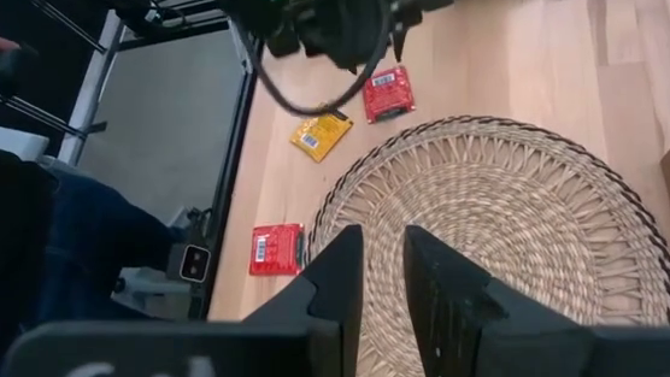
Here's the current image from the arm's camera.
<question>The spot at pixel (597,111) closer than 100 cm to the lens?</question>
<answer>Yes</answer>
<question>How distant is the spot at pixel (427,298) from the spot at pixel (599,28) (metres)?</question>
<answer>0.527 m</answer>
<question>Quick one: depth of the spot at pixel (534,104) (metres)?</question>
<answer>0.457 m</answer>
